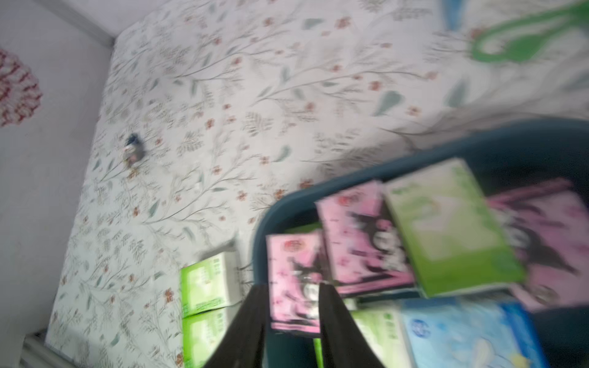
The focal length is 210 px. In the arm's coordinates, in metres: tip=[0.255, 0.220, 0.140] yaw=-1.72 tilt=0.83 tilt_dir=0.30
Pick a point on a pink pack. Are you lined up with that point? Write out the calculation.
Pink pack: pixel (296, 270)
Spot straight below the gripper: (331, 275)
Gap right in the picture ≈ -0.029 m
Gap up in the picture ≈ 0.002 m
Picture right, in the arm's axes = (cos(yaw), sin(yaw)) = (cos(-1.72), sin(-1.72)) = (-0.149, -0.989)
Picture up, in the arm's axes = (-sin(yaw), cos(yaw)) = (0.989, -0.149)
Move = gap right * picture right + gap up * picture up = -0.029 * (-0.149, -0.989) + 0.002 * (0.989, -0.149) = (0.006, 0.028) m
Goal = tip + move = (0.255, 0.220) + (0.006, 0.028) = (0.261, 0.248) m
Length of the move = sqrt(0.006^2 + 0.028^2) = 0.029 m
Lined up (within 0.02 m)? 0.029 >= 0.02, so no
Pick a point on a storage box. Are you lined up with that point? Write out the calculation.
Storage box: pixel (287, 204)
Spot straight below the gripper: (331, 275)
Gap right in the picture ≈ -0.037 m
Gap up in the picture ≈ 0.052 m
Picture right, in the arm's axes = (cos(yaw), sin(yaw)) = (cos(-1.72), sin(-1.72)) = (-0.149, -0.989)
Picture up, in the arm's axes = (-sin(yaw), cos(yaw)) = (0.989, -0.149)
Move = gap right * picture right + gap up * picture up = -0.037 * (-0.149, -0.989) + 0.052 * (0.989, -0.149) = (0.057, 0.029) m
Goal = tip + move = (0.255, 0.220) + (0.057, 0.029) = (0.312, 0.249) m
Length of the move = sqrt(0.057^2 + 0.029^2) = 0.064 m
Lined up (within 0.02 m)? 0.064 >= 0.02, so no
